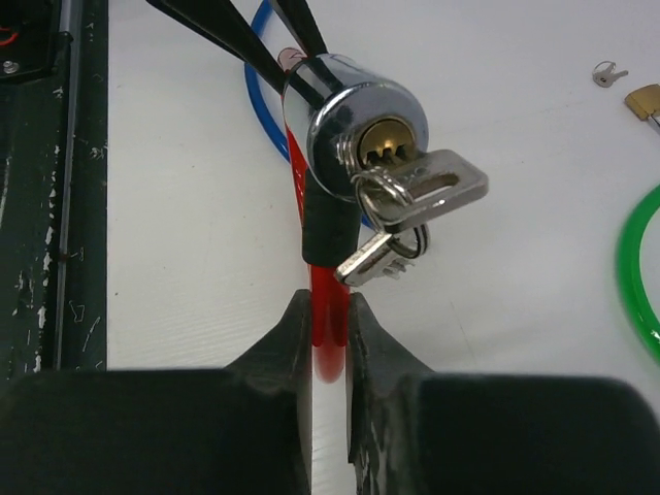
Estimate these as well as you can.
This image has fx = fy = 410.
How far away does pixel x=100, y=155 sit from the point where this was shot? about 36.5 cm
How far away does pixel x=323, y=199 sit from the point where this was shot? about 9.9 cm
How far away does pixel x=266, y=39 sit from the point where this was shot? about 41.6 cm
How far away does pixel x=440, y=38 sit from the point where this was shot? about 40.4 cm
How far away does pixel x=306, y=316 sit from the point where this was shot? about 11.7 cm
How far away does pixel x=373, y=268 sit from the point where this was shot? about 8.4 cm
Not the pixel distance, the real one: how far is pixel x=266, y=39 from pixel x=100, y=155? about 20.1 cm
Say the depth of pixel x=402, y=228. about 7.2 cm
